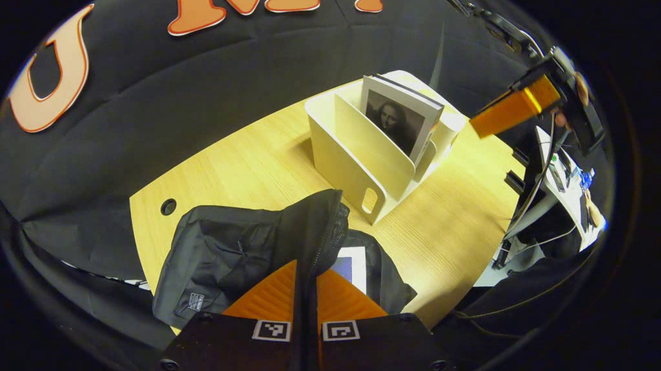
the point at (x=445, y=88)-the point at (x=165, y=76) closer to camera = The point at (x=165, y=76)
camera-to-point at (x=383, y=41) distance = 53.0 cm
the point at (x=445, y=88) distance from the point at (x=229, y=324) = 114.0 cm
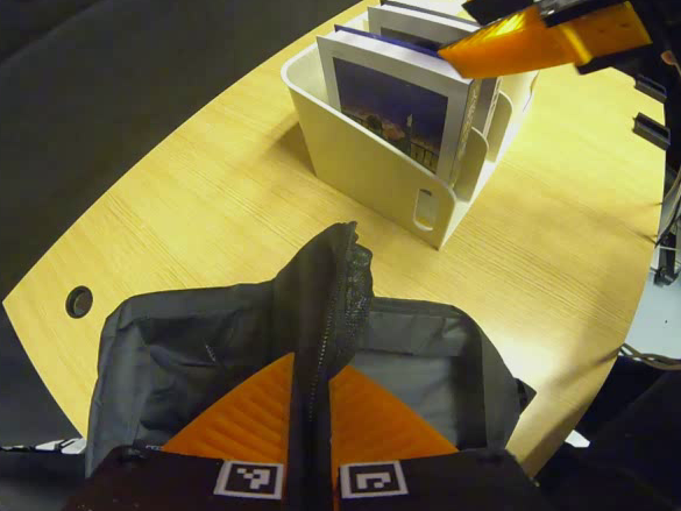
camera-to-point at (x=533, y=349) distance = 38.8 cm
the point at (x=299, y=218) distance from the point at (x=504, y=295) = 28.4 cm
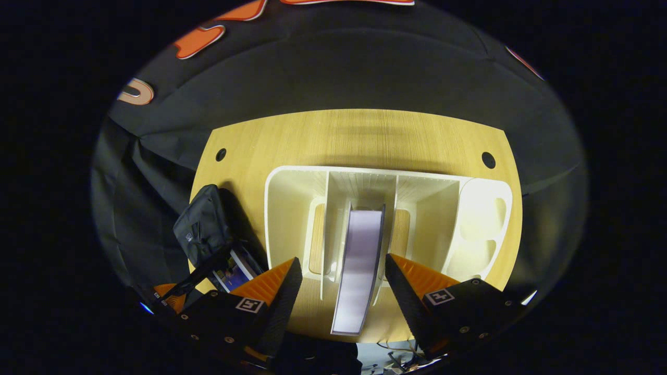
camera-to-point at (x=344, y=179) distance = 21.2 cm
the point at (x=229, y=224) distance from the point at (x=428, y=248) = 42.4 cm
